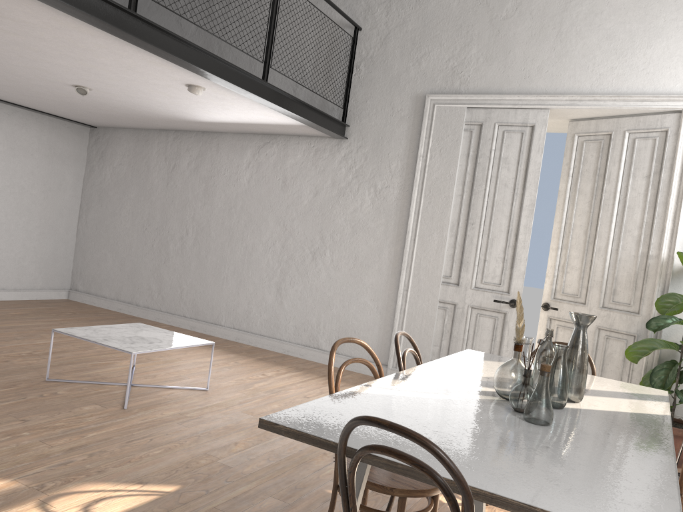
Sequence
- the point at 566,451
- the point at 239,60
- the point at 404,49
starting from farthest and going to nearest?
the point at 239,60 > the point at 404,49 > the point at 566,451

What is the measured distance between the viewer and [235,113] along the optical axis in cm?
588

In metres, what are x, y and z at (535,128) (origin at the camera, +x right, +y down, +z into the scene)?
(1.80, -1.24, 5.50)

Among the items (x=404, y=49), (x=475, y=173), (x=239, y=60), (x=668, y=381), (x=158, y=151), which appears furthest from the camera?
(x=158, y=151)

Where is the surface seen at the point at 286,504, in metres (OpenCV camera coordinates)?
(-0.27, 1.21, 2.94)

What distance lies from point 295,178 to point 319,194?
0.38m

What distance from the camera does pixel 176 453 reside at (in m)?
3.39

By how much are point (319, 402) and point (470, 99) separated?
4506mm

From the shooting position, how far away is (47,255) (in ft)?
26.4

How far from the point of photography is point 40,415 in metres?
3.70

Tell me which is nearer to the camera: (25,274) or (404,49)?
(404,49)

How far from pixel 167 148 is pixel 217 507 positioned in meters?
5.75

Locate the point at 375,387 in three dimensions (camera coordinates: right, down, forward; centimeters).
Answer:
(14, 50, 233)

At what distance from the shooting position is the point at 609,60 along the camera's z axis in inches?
205

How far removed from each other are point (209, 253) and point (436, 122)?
3.16m

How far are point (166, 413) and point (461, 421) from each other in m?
2.67

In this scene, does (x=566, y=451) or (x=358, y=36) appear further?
(x=358, y=36)

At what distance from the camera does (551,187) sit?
4425 centimetres

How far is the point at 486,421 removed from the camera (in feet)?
6.75

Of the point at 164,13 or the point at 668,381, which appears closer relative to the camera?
the point at 668,381

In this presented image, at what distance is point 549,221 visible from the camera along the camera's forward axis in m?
44.7

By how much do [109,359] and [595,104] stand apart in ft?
16.1

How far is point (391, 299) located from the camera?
610 cm
